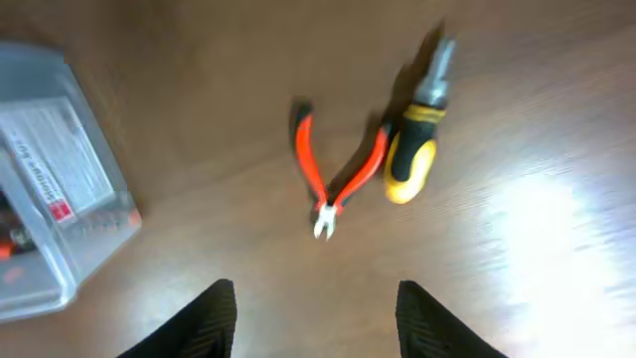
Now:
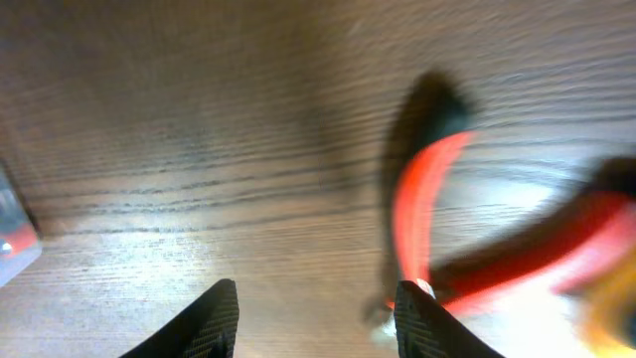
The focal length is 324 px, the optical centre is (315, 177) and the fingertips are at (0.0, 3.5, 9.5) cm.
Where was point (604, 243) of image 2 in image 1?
[379, 151]
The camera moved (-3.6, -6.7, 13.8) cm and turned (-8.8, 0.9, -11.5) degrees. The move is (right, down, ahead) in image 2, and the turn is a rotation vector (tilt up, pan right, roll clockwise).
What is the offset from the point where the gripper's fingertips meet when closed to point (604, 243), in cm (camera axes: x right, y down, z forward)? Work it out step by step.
Match in image 1: (379, 151)
Lens distortion: small
Without the rotation = (379, 151) rotated by (8.8, -0.9, 11.5) degrees = (384, 114)
Disparity in x = 384 - 604 = -220 px
Pixels from centre = 384 - 315 = 69 px
Depth = (focal length * move right - pixels from centre * move ahead) / disparity = (324 * (-3.6) - 69 * 13.8) / (-220) = (-1166.4 - 952.2) / (-220) = -2118.6 / (-220) = 9.6 cm
Right of the camera = (x - centre x) * depth / focal length = (604 - 315) * 9.6 / 324 = 8.6 cm
Down from the camera = (y - centre y) * depth / focal length = (243 - 177) * 9.6 / 324 = 2.0 cm
Offset = (right, down, depth) - fingertips = (8.6, 2.0, 9.6) - (0.0, 3.5, 9.5) = (8.6, -1.5, 0.1) cm
Between the fingers? no
